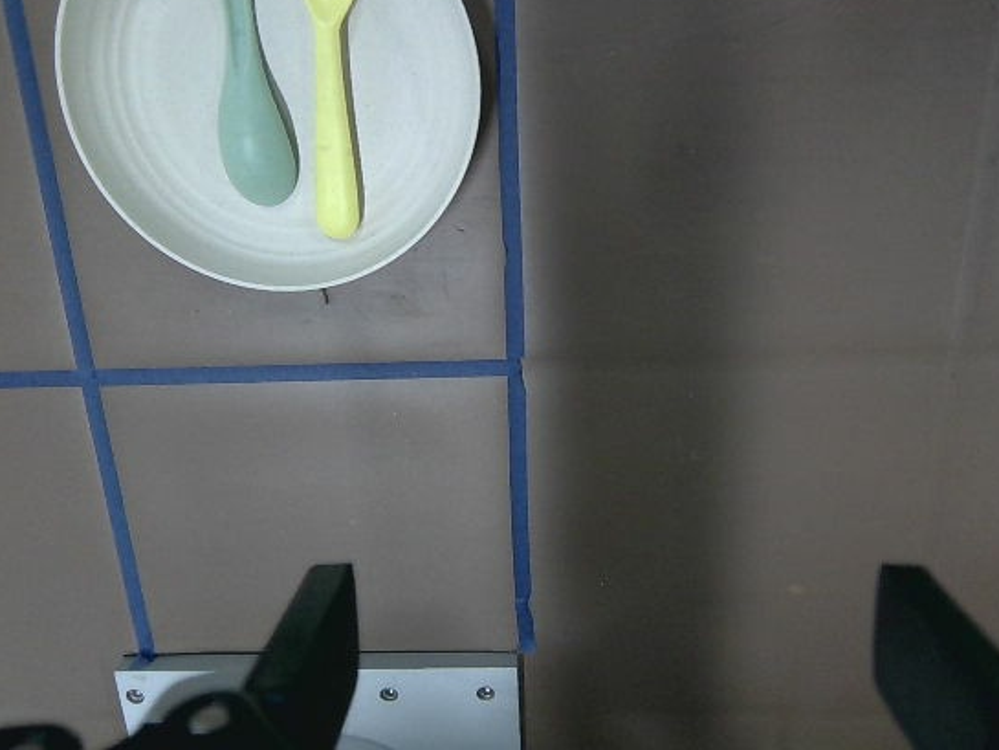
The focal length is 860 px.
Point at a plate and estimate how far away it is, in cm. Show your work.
Position in the image: (142, 17)
Edges: (57, 80), (479, 80)
Span in the image = 479 - 57 = 422 px
Real span ~ 20.4 cm
Depth = focal length * real span / span in the image = 860 * 20.4 / 422 = 41.6 cm
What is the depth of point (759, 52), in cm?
42.4
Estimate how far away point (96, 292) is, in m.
0.471
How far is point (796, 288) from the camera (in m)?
0.462
